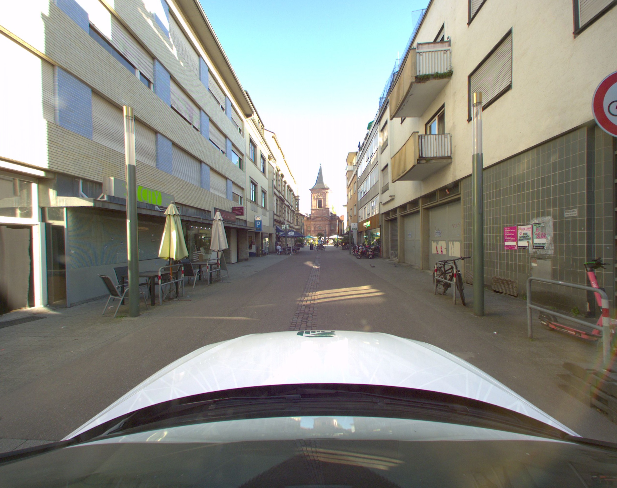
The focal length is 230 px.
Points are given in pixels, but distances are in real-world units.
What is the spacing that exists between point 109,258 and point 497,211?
11345 mm

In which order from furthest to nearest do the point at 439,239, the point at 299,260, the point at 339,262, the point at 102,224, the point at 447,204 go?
the point at 299,260, the point at 339,262, the point at 439,239, the point at 447,204, the point at 102,224

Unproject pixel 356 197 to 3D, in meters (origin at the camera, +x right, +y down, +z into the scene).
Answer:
(6.26, -6.30, 32.71)

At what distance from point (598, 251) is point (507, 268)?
209 centimetres

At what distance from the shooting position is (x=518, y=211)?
5.90 m

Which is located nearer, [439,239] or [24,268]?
[24,268]

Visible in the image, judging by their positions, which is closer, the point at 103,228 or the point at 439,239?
the point at 103,228

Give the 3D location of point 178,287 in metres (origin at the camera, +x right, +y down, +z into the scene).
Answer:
(-3.94, 1.29, 6.80)

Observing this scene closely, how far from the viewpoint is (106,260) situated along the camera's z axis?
6.73 metres

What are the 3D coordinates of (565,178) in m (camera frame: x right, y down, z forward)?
(5.19, -1.30, 4.74)

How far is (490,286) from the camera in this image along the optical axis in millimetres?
6918

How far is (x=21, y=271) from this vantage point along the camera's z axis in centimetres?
538

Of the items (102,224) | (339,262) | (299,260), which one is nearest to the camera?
(102,224)

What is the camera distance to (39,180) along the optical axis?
5.53 m

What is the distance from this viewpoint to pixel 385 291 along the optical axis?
712 centimetres

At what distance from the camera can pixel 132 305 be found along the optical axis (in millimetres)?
5833

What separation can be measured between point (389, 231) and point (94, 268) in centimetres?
1755

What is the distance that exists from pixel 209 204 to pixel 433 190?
11570mm

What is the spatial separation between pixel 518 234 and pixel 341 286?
506 cm

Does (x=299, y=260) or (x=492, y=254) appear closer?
(x=492, y=254)

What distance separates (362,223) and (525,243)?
2216cm

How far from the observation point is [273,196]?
29057 millimetres

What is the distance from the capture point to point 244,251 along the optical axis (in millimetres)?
19386
